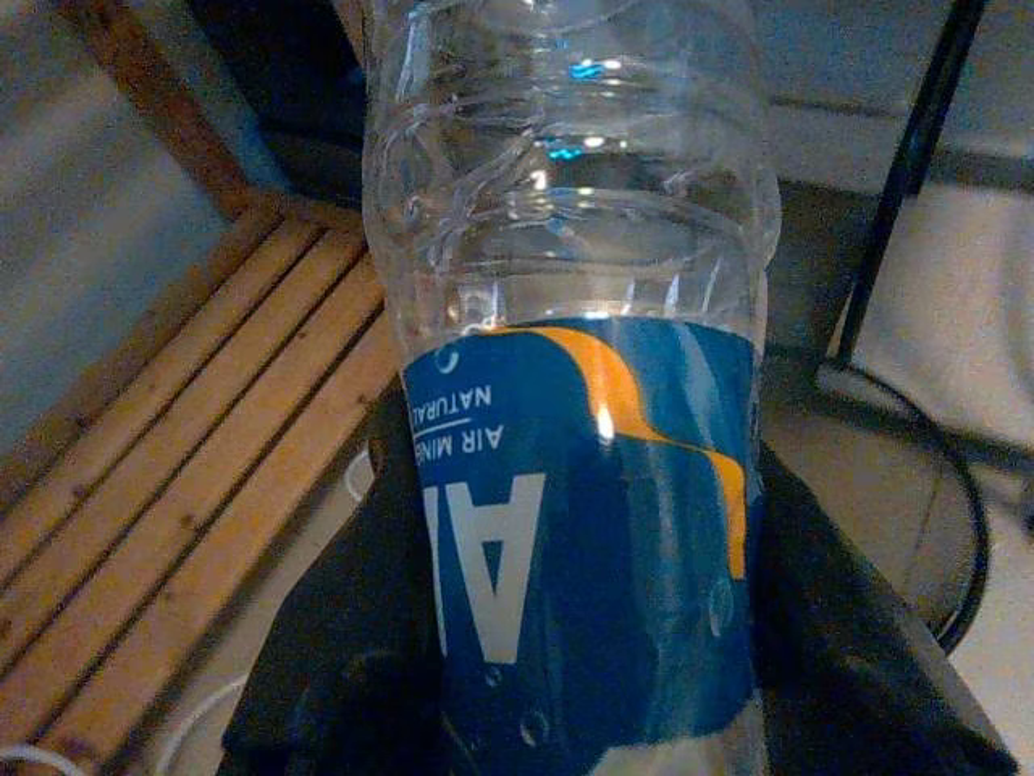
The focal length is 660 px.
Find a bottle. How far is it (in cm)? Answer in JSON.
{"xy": [572, 194], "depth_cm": 6.8}
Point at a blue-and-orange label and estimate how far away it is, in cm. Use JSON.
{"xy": [584, 445], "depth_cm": 5.8}
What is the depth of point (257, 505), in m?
0.605
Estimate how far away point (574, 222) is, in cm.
6.7
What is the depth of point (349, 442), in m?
0.727
